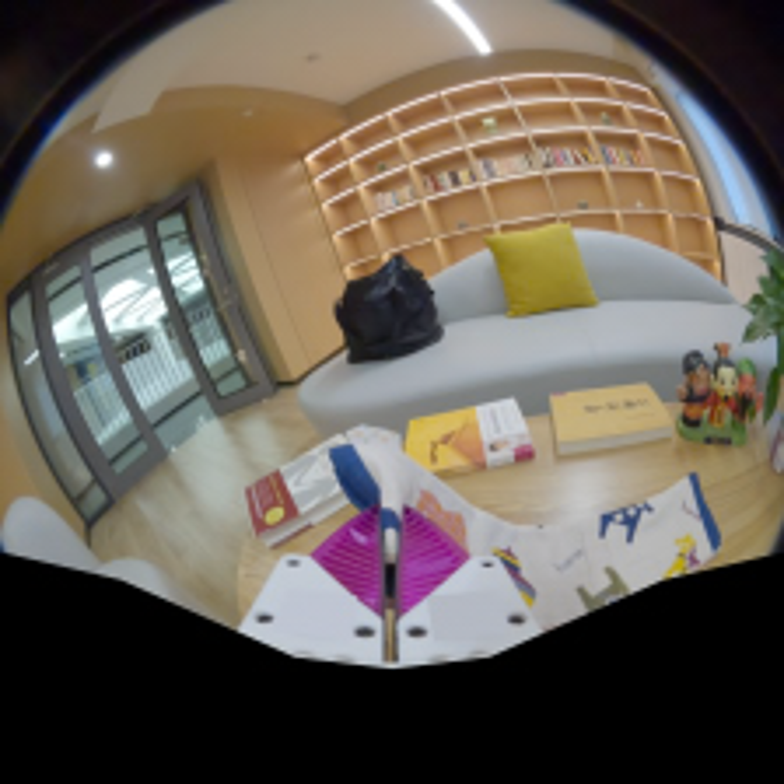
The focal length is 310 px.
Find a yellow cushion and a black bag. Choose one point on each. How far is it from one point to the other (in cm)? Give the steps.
Yellow cushion: pixel (540, 271), depth ≈ 106.3 cm
Black bag: pixel (386, 313), depth ≈ 103.4 cm
Difference across the image ≈ 65.3 cm
Depth difference = 106.3 - 103.4 = 2.9 cm
Distance = sqrt(difference across the image^2 + depth difference^2) = sqrt(65.3^2 + 2.9^2) = 65.4 cm
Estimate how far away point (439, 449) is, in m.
0.476
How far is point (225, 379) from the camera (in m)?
2.611
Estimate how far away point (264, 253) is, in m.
2.199
